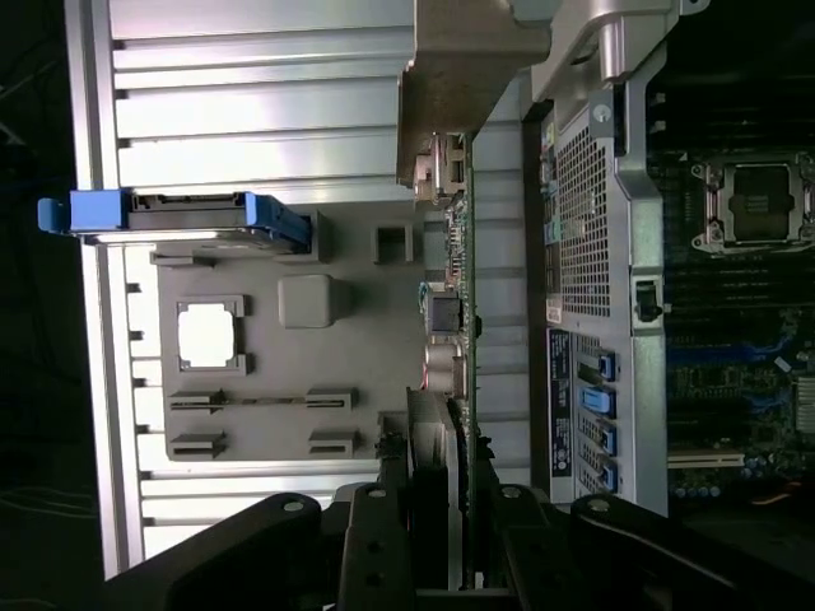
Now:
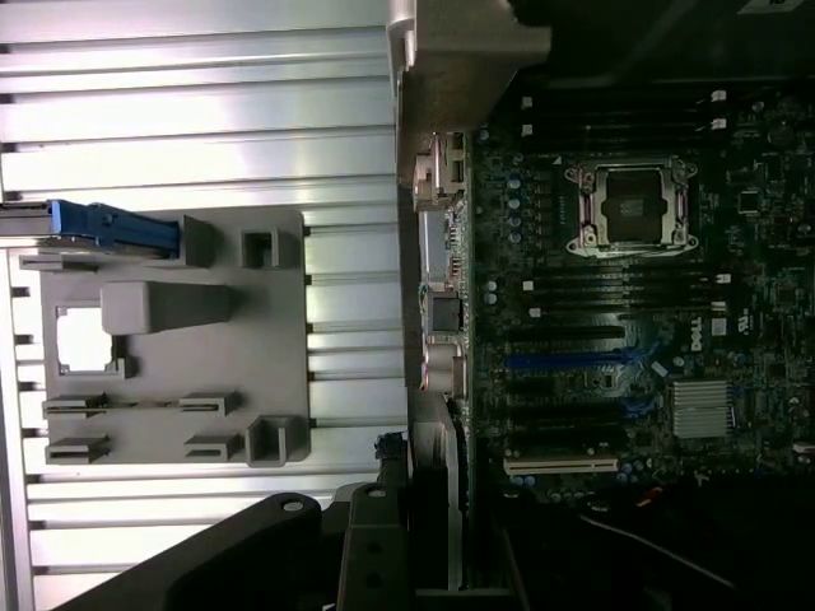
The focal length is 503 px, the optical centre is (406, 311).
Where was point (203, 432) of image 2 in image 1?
[320, 428]
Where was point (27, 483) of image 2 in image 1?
[140, 479]
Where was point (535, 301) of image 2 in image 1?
hidden
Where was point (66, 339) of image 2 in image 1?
[187, 335]
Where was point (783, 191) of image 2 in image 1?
out of view
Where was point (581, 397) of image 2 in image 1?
[704, 392]
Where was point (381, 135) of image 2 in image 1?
[503, 131]
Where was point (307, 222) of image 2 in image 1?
[426, 217]
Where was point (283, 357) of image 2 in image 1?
[402, 353]
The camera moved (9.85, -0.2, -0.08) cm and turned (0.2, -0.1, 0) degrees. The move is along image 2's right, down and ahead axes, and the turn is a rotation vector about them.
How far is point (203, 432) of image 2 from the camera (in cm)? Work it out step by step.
In image 1: (320, 428)
Lens distortion: small
Corrected for the turn = (320, 428) rotated by (-0.2, 0.1, 0) degrees = (321, 430)
Shift in x = 321 - 203 = 118 px
Pixels from centre = 321 - 406 = -85 px
Depth = (focal length · move right - pixels from centre · move ahead) / shift = (503 · 9.85 - (-85) · (-0.08)) / 118 = (4954.55 - 6.8) / 118 = 4947.75 / 118 = 41.9 cm
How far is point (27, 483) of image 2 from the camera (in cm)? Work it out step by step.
In image 1: (140, 479)
Lens distortion: small
Corrected for the turn = (140, 479) rotated by (-0.2, 0.1, 0) degrees = (141, 481)
Shift in x = 141 - 27 = 114 px
Pixels from centre = 141 - 406 = -265 px
Depth = (focal length · move right - pixels from centre · move ahead) / shift = (503 · 9.85 - (-265) · (-0.08)) / 114 = (4954.55 - 21.2) / 114 = 4933.35 / 114 = 43.3 cm
